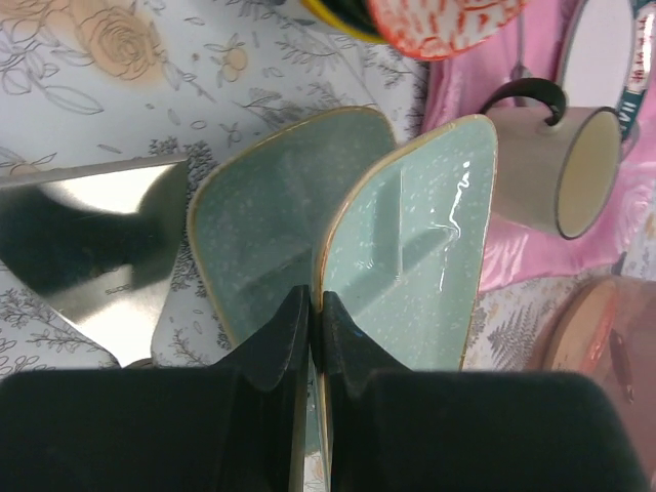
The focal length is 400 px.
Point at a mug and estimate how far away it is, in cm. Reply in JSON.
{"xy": [559, 158], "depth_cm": 24.2}
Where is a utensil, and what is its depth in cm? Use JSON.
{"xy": [92, 233], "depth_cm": 17.6}
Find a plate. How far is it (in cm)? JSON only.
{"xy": [605, 66], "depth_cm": 39.8}
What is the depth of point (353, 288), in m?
0.17
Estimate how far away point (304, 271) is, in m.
0.23
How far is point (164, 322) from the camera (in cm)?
21.2
